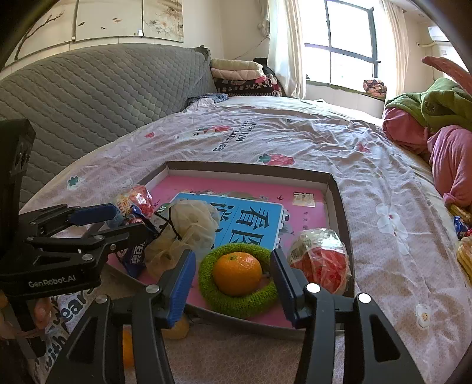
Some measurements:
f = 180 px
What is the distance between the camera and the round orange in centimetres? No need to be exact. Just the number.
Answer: 13
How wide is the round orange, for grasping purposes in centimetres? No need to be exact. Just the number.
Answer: 4
